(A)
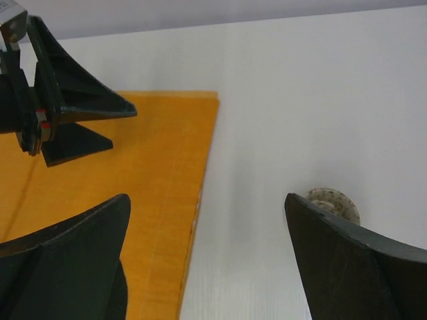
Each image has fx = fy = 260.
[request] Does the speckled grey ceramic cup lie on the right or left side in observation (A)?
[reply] right
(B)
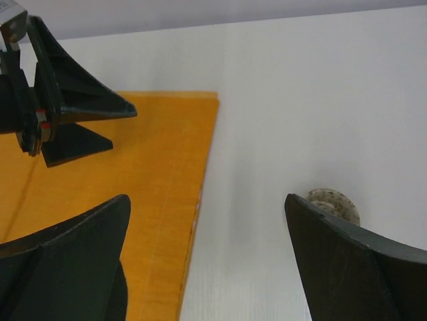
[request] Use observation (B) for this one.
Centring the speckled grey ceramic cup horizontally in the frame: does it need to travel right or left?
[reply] left
